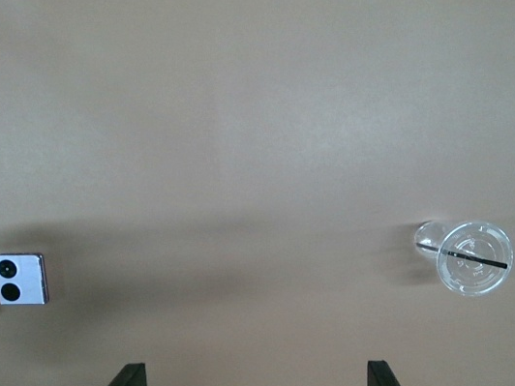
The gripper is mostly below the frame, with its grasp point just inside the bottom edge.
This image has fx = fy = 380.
The arm's lateral step to align the jaws with the black straw is 247 mm right.
The distance between the lens and the black straw is 491 mm.
